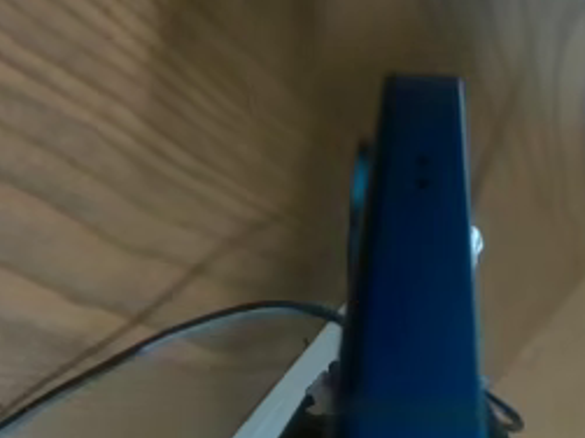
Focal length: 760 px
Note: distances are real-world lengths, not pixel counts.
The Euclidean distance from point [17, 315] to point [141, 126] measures 78 mm.
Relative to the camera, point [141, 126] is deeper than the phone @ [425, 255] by 164 mm.
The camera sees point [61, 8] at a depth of 208 mm.
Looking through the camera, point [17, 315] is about 274 mm away.
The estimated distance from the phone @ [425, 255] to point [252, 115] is 201 mm.
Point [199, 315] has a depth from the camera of 346 mm.
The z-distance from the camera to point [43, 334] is 289 mm.
